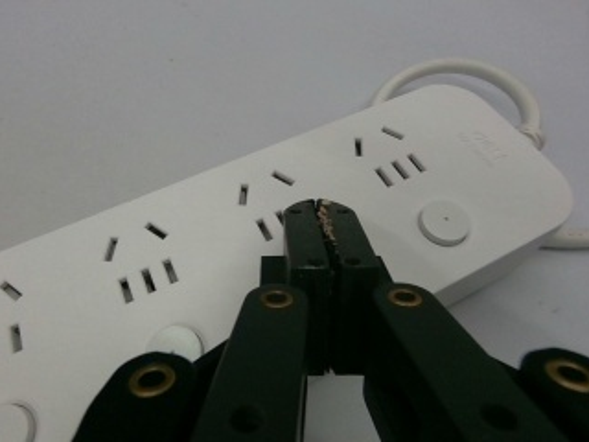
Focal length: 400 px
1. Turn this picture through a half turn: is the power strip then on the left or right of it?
Right.
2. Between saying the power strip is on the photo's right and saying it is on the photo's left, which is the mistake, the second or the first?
The first.
